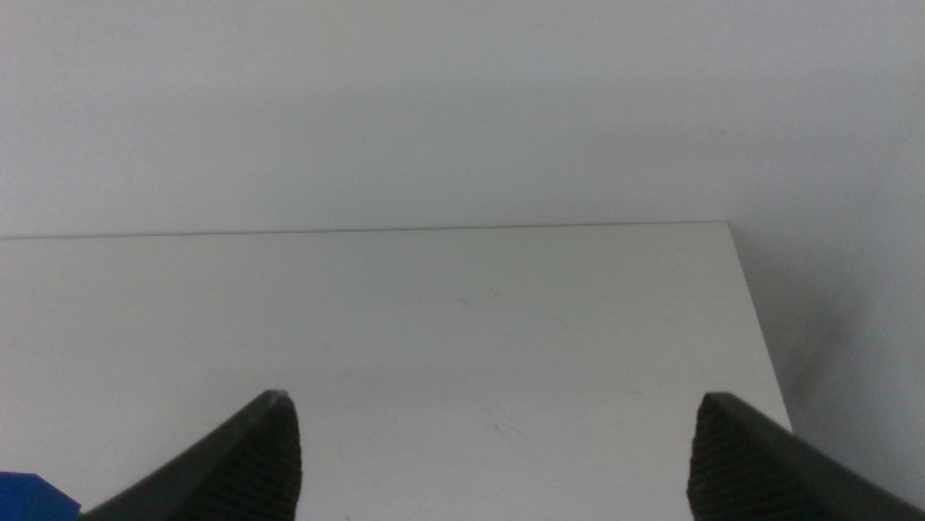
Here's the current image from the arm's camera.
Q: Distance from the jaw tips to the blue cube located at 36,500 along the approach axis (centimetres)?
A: 21.4 centimetres along the approach axis.
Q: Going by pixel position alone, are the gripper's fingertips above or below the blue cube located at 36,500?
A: In the image, the gripper's fingertips are above the blue cube located at 36,500.
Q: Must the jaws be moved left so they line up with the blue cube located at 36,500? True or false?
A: True.
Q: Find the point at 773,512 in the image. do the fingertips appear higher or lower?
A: The fingertips are higher in the image.
